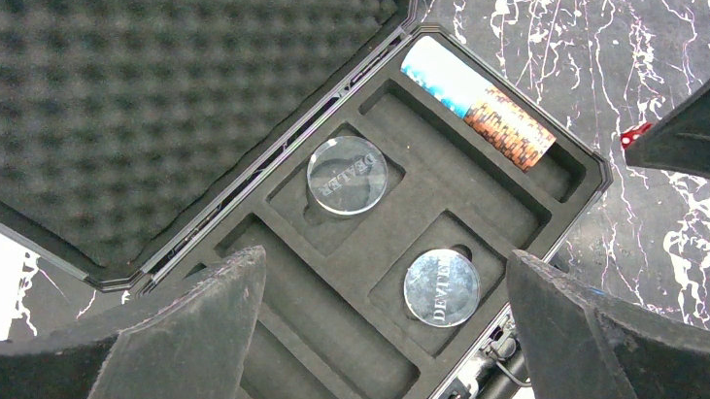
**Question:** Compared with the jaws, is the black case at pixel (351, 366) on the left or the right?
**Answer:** left

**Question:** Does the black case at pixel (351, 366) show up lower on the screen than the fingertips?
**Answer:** yes

